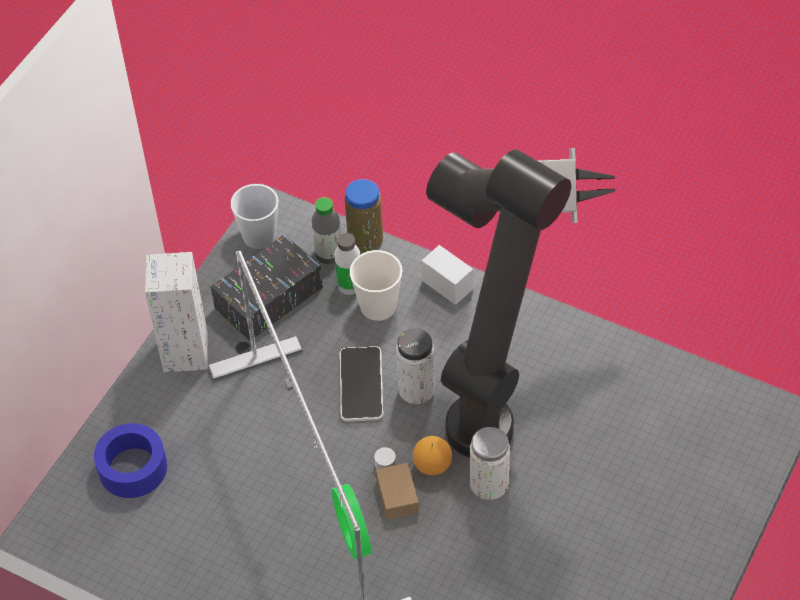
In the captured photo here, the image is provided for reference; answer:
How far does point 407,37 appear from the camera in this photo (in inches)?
181.51

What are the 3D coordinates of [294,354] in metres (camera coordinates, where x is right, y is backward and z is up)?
(-0.180, -3.178, -0.093)

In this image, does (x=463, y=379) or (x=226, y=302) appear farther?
(x=226, y=302)

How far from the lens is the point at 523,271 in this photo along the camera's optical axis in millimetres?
2778

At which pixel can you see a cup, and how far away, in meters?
(256,214), 3.333 meters

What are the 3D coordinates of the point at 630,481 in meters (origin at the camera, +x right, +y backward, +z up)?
(0.372, -3.011, -0.293)

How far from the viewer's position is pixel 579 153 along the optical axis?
4.368 m

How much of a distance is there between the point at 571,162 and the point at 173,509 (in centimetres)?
84.6

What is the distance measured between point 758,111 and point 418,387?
1.698 meters

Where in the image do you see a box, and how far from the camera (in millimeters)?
(275,283), 3192 millimeters

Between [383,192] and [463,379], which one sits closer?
[463,379]

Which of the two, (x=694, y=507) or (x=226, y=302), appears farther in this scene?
(x=226, y=302)

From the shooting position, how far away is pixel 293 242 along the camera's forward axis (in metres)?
3.244

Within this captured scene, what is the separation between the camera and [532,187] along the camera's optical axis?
2.667 meters

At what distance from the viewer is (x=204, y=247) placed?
4234mm

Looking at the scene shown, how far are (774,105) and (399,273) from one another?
160.9 cm

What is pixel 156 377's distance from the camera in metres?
3.161

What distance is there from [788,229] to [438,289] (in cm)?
127.4

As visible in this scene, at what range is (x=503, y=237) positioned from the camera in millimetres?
2742
